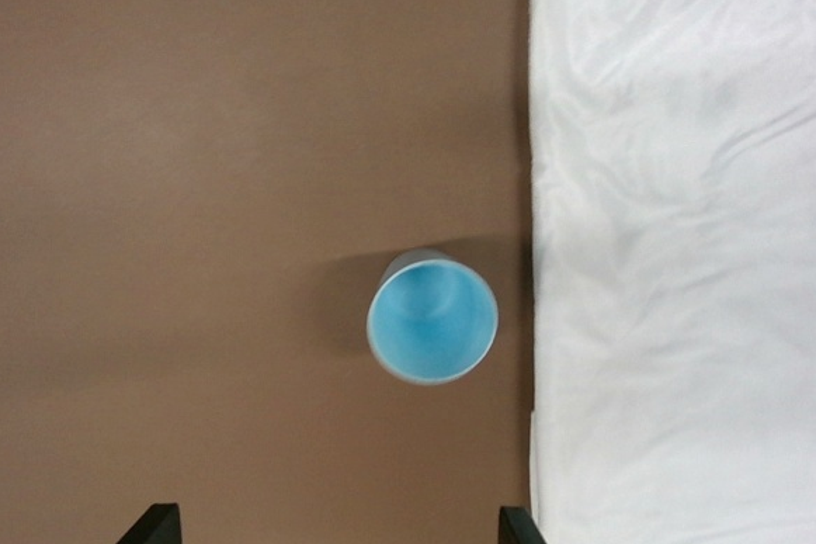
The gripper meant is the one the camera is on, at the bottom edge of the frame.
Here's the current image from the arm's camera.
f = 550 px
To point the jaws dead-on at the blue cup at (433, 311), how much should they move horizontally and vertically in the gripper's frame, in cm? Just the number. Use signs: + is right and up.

[5.4, 5.8]

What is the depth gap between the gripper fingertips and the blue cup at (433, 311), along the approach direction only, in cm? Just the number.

24.5

